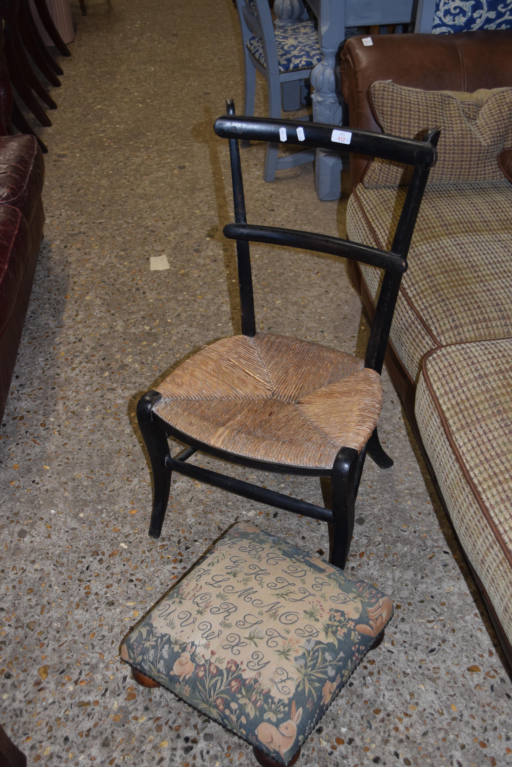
### Would you say the chair top rail seen at (328, 138) sits under 0.6 meters away from the camera?
no

### Along the viewing direction, how far away is the woven rush seat panel seen at (273, 399)? (Unit: meters) Reply in plain English.
1.63 meters from the camera.

### I need the actual distance from the chair front leg seen at (155, 458) to the chair top rail seen at (328, 138), not the on-screen one. (Unit: meters) Reply in plain English.
Close to 0.67 meters.

### The surface at (122, 317) vs the chair front leg seen at (155, 458): how much deeper into the scene is the first? (Unit: meters) Reply in plain English.
Around 0.74 meters, I think.

### Report the depth value at the surface at (112, 581). (Unit: meters) Reply in plain English.
Depth: 1.75 meters.

### What depth would a depth sensor at the camera report for the ebonised wooden chair seen at (279, 370)? (Unit: meters) Reply in plain English.
Its depth is about 1.69 meters.

### Guess how far the surface at (486, 197) is from the lens. (Unit: meters) Reply in plain English.
Somewhere near 2.03 meters.

